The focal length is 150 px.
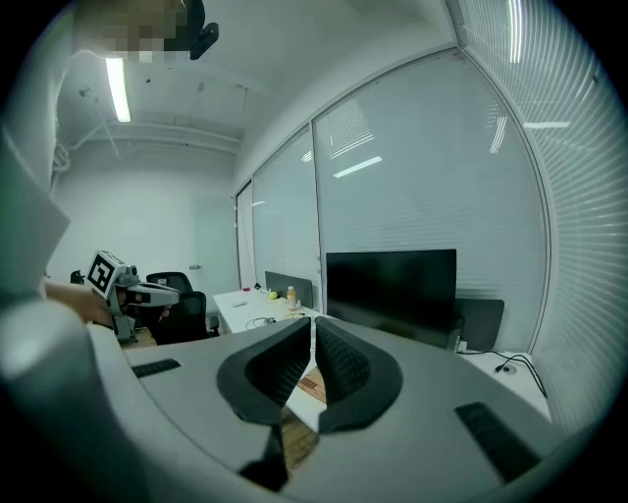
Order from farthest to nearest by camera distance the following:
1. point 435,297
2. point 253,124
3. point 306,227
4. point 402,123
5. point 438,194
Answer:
1. point 253,124
2. point 306,227
3. point 402,123
4. point 438,194
5. point 435,297

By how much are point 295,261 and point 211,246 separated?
2199 millimetres

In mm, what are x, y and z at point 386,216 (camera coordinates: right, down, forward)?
(376, -165, 723)

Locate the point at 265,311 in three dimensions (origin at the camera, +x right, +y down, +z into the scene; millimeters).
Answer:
(-394, 514, 1111)

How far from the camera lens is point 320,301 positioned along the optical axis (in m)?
1.07

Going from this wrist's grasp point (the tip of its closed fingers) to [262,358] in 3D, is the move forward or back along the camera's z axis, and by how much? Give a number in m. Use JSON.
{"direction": "back", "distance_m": 0.052}

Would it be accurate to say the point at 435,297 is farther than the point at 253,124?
No

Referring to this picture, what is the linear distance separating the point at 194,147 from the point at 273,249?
122.91 inches

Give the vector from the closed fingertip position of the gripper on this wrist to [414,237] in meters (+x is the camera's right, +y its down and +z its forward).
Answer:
(0.483, -0.105, 0.519)

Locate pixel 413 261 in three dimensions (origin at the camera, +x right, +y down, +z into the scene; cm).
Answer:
(36.5, 5.0, 48.4)

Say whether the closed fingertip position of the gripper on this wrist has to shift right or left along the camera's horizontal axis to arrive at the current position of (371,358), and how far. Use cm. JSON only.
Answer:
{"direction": "right", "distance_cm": 3.1}

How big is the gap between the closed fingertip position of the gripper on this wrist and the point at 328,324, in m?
0.02

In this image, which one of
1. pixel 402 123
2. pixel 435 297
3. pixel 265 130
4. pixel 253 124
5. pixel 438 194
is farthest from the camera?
pixel 253 124

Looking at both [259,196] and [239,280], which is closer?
[259,196]

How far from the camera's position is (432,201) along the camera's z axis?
0.56m

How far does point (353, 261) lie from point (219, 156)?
3.70 meters

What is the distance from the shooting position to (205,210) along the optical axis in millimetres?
2485

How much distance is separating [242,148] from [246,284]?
267.4 centimetres

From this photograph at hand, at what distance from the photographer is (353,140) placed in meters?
0.83

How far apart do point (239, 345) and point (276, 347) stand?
17 millimetres

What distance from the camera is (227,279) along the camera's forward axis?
8.648 ft

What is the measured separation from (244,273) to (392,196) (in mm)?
2545

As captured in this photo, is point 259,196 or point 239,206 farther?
point 239,206

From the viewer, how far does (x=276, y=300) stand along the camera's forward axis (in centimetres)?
137.7

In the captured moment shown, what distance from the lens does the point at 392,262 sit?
21.59 inches

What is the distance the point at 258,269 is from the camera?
1897 mm

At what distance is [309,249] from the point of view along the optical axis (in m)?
1.15
